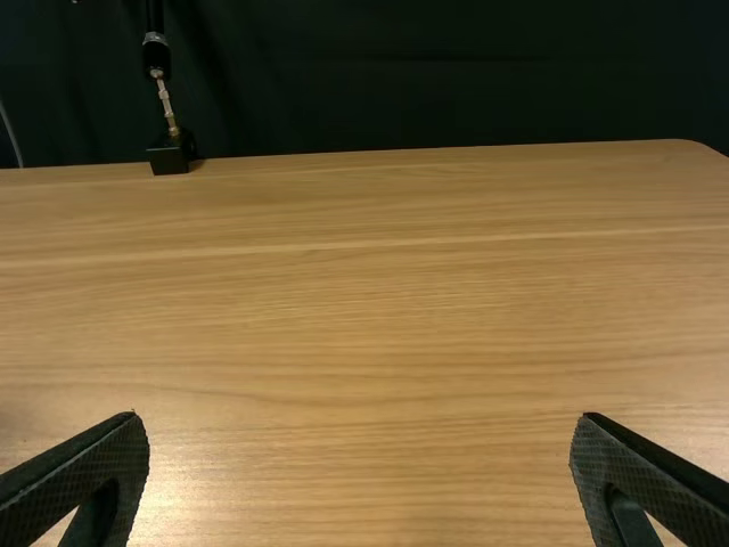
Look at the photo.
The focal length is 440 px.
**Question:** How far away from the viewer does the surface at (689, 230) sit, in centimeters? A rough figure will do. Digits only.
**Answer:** 41

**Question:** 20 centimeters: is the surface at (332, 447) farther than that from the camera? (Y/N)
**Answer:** Y.

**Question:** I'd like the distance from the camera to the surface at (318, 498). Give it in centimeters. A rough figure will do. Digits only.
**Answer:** 23

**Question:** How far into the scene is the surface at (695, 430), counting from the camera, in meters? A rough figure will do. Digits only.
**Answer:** 0.25

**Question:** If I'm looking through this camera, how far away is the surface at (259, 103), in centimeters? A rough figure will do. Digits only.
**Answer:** 67

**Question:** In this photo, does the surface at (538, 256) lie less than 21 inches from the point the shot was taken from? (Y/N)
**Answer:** Y.

